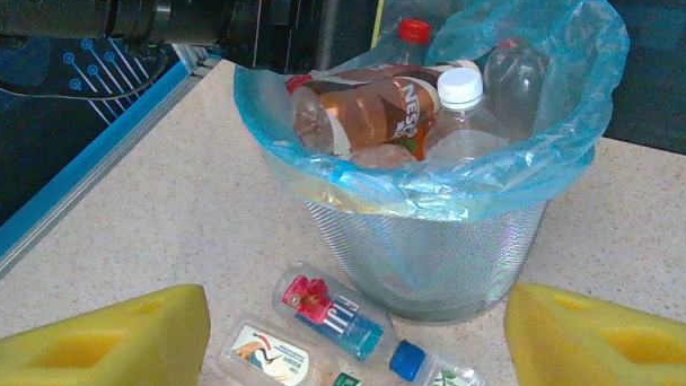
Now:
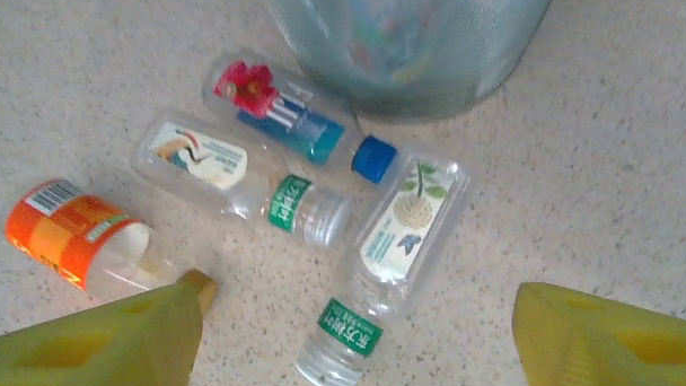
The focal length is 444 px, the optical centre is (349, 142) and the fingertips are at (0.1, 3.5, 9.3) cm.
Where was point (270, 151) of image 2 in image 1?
[325, 352]
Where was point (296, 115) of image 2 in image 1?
[346, 323]
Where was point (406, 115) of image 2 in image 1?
[431, 320]
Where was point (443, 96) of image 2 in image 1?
[459, 309]
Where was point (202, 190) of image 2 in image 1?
out of view
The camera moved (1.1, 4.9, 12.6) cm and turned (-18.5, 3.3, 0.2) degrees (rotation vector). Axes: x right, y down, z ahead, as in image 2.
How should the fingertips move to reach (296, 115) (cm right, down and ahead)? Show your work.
In image 1: (346, 323)
Lens distortion: small
With the camera's turn undone = (346, 323) rotated by (18.5, -3.3, -0.2) degrees = (322, 171)
Parallax in y = 171 - 115 = 56 px
Pixels from centre = 171 - 142 = 29 px
Depth = (focal length * move down - pixels from centre * move ahead) / parallax = (444 * 4.9 - 29 * 12.6) / 56 = (2175.6 - 365.4) / 56 = 1810.2 / 56 = 32.3 cm
Right of the camera = (x - centre x) * depth / focal length = (296 - 349) * 32.3 / 444 = -3.9 cm
Down from the camera = (y - centre y) * depth / focal length = (115 - 142) * 32.3 / 444 = -2.0 cm
From the fingertips = (right, down, depth) - fingertips = (-3.9, -2.0, 32.3) - (0.1, 3.5, 9.3) = (-4.0, -5.5, 23.0) cm
If I closed now, would that point be between the fingertips? no
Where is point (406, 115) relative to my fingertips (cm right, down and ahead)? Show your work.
In image 1: (431, 320)
Lens distortion: small
With the camera's turn undone = (431, 320) rotated by (18.5, -3.3, -0.2) degrees = (400, 167)
Parallax in y = 167 - 115 = 52 px
Pixels from centre = 167 - 142 = 25 px
Depth = (focal length * move down - pixels from centre * move ahead) / parallax = (444 * 4.9 - 25 * 12.6) / 52 = (2175.6 - 315) / 52 = 1860.6 / 52 = 35.8 cm
Right of the camera = (x - centre x) * depth / focal length = (406 - 349) * 35.8 / 444 = 4.6 cm
Down from the camera = (y - centre y) * depth / focal length = (115 - 142) * 35.8 / 444 = -2.2 cm
From the fingertips = (right, down, depth) - fingertips = (4.6, -2.2, 35.8) - (0.1, 3.5, 9.3) = (4.5, -5.7, 26.5) cm
If I closed now, would that point be between the fingertips? no
